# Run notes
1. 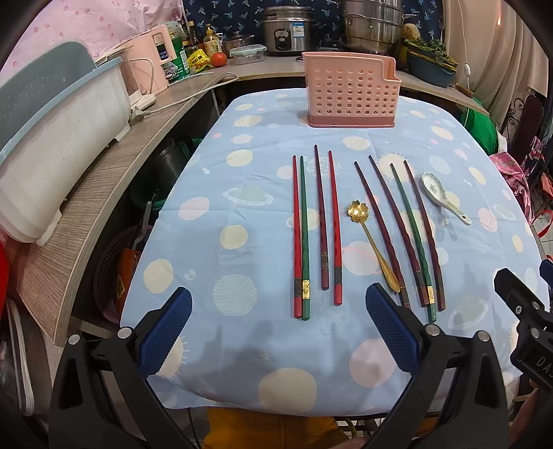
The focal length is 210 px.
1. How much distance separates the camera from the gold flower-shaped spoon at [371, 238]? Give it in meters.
0.228
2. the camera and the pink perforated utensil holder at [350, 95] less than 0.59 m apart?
yep
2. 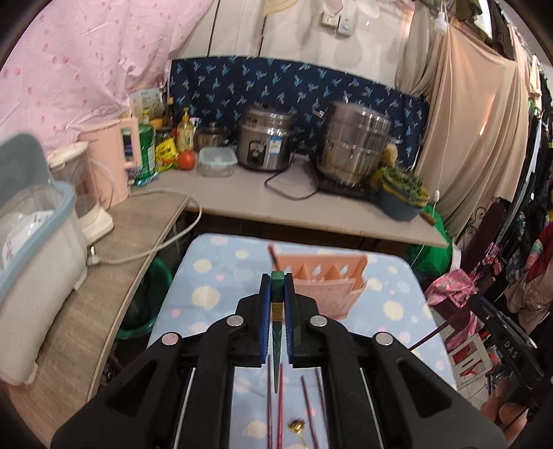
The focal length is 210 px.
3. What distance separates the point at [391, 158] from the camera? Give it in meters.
0.856
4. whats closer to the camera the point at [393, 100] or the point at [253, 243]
point at [253, 243]
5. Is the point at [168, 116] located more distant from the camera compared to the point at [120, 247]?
yep
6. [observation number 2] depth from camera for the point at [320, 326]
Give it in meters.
0.072
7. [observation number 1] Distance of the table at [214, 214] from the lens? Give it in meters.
0.274
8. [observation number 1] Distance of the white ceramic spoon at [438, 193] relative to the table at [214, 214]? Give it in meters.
0.327
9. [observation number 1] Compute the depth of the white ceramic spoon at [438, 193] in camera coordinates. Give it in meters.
0.249
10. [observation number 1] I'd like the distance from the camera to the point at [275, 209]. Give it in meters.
0.267
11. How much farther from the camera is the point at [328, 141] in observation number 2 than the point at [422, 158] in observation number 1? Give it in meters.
0.474
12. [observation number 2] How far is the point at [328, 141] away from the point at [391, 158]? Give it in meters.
0.340
